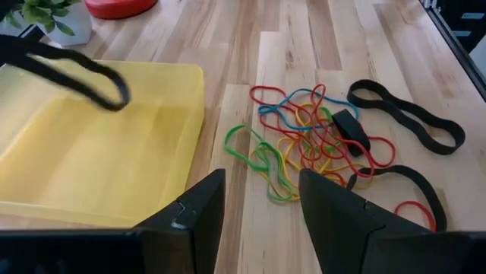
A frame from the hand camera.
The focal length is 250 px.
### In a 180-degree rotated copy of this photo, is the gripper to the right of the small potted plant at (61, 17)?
no

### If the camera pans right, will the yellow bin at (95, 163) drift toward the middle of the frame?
no

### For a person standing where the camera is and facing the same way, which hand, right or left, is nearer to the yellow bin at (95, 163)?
left

